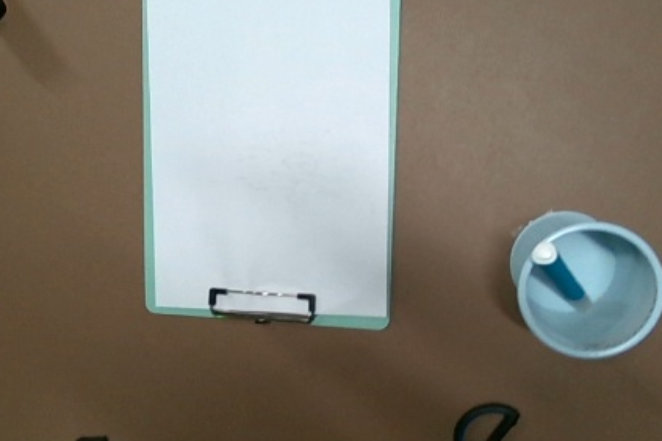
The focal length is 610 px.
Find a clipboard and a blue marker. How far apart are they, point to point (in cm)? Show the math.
Clipboard: pixel (273, 49), depth ≈ 50.5 cm
Blue marker: pixel (543, 255), depth ≈ 37.0 cm
Offset in the image plane ≈ 24.6 cm
Depth offset = 50.5 - 37.0 = 13.5 cm
Straight-line distance = sqrt(offset in the image plane^2 + depth offset^2) = sqrt(24.6^2 + 13.5^2) = 28.1 cm
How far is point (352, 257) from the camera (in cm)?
50.9
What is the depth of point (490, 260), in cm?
49.1
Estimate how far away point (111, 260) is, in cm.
55.6
